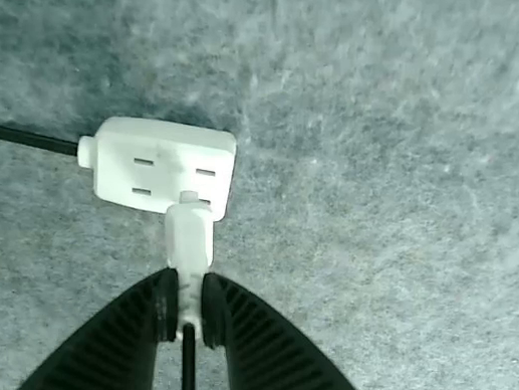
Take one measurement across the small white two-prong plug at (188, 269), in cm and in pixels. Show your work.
True span ~ 3.5 cm
Edges: (188, 202), (188, 323)
Span in pixels = 323 - 202 = 121 px
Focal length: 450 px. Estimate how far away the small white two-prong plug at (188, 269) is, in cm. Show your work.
Distance from the camera = focal length * true span / span in pixels = 450 * 3.5 / 121 = 13.0 cm
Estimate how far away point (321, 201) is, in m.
0.18
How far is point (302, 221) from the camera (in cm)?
18.5
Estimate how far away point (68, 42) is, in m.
0.15
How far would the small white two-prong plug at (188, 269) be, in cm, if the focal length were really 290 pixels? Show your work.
Distance from the camera = focal length * true span / span in pixels = 290 * 3.5 / 121 = 8.4 cm
